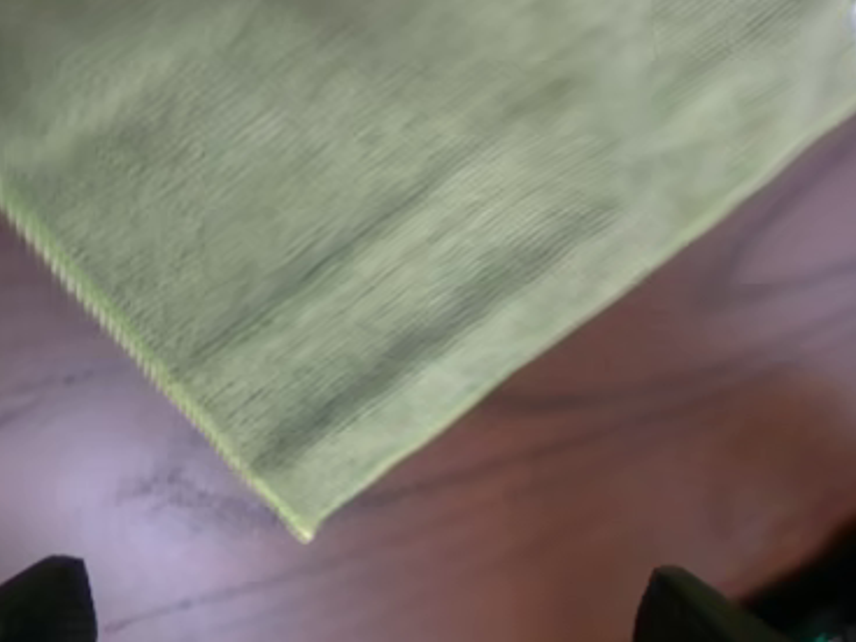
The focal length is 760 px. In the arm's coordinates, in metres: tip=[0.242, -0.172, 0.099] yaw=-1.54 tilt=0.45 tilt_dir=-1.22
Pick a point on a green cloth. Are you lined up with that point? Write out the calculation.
Green cloth: at (350, 133)
Spot straight below the gripper: (176, 343)
Offset right in the image ≈ 0.046 m
Offset up in the image ≈ 0.051 m
Image right, in the arm's axes = (cos(yaw), sin(yaw)) = (cos(-1.54), sin(-1.54)) = (0.031, -1.000)
Image up, in the arm's axes = (-sin(yaw), cos(yaw)) = (1.000, 0.031)
Move = offset right · image right + offset up · image up = 0.046 · (0.031, -1.000) + 0.051 · (1.000, 0.031) = (0.052, -0.044) m
Goal = tip + move = (0.242, -0.172) + (0.052, -0.044) = (0.294, -0.216) m
Length of the move = √(0.052² + (-0.044)²) = 0.068 m
Lined up (within 0.02 m)? 0.068 ≥ 0.02, so no
